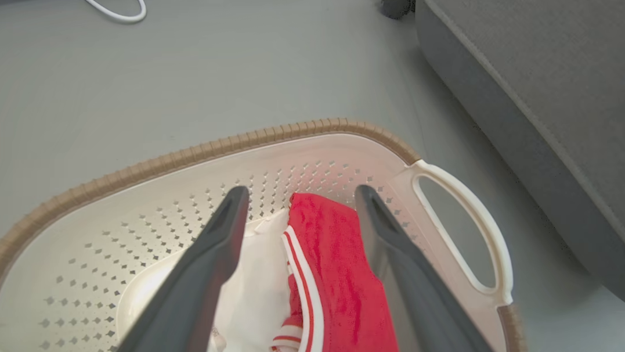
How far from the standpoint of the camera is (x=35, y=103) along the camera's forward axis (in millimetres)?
336

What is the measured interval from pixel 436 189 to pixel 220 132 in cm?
31.2

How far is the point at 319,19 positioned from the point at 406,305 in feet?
1.820

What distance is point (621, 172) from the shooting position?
0.267m

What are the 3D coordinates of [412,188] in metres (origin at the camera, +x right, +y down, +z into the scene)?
(0.081, 0.010, 0.230)

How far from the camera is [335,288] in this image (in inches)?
8.57

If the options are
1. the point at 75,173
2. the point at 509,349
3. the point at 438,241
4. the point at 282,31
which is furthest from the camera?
the point at 282,31

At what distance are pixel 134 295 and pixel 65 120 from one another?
240 millimetres

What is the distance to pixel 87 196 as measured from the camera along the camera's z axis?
16.5 cm

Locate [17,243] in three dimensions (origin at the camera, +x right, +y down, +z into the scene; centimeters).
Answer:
(-16.0, 3.7, 14.5)

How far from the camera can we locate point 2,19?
374 millimetres

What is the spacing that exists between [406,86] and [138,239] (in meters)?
0.454

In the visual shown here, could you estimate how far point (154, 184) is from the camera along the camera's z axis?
186mm

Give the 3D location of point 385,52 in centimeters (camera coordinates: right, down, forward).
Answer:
(13.3, -22.7, 51.6)

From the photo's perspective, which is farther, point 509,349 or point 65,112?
point 65,112

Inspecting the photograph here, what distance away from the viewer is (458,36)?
1.239 feet

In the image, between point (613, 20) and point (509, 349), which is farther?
point (613, 20)

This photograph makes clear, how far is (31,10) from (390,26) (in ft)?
1.963

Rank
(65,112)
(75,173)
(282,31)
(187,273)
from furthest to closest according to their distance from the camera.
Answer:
(282,31)
(65,112)
(75,173)
(187,273)

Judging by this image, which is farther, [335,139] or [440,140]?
[440,140]

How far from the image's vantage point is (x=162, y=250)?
26.3 cm

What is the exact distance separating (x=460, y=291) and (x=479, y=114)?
11.71 inches

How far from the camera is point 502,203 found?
42.5cm
